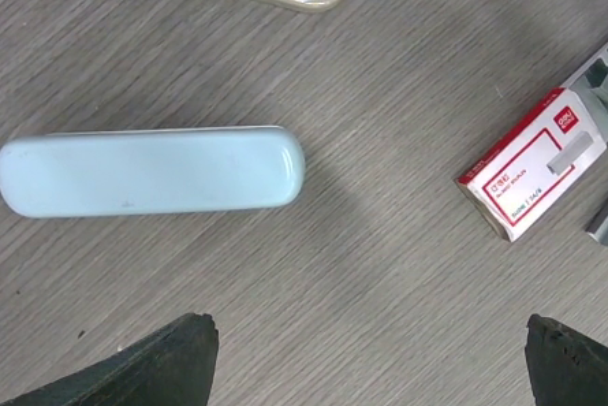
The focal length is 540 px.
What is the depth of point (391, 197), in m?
0.255
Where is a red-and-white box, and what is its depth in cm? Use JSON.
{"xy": [554, 144], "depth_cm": 25.7}
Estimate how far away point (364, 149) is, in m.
0.247
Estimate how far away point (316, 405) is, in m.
0.272
